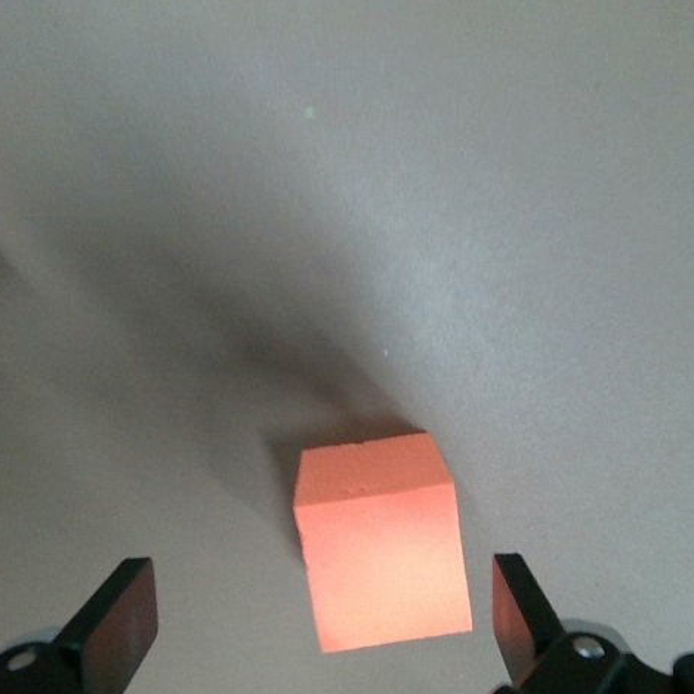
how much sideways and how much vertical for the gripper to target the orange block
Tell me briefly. 1.5 cm right and 0.3 cm up to line up with the orange block.
